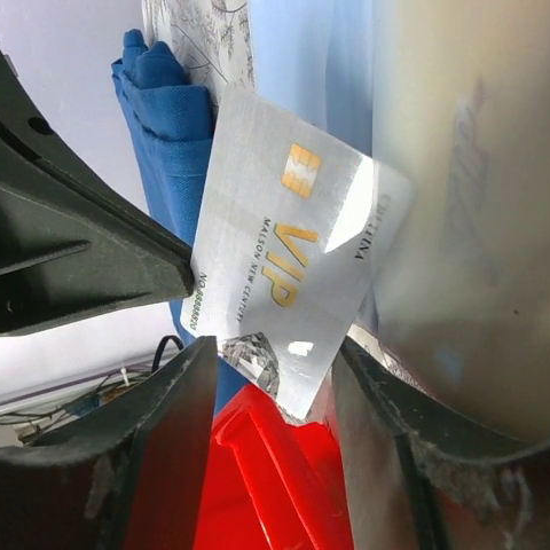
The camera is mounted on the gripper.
(1) How much left-right adjustment before the fingers are lined up with the pale credit card at 303,209 (centimeters)?
Solution: It's 0.7 centimeters to the right.
(2) By how much should the gripper move forward to bring its tips level with the pale credit card at 303,209 (centimeters)?
Solution: 0.7 centimeters from the fingertips.
